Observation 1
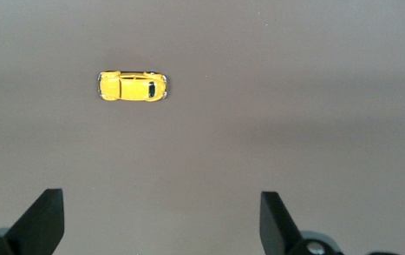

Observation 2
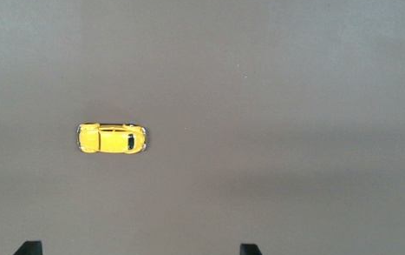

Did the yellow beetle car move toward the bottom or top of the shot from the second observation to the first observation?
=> top
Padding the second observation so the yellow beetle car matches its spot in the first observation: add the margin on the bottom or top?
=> bottom
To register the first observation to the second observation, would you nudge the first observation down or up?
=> down
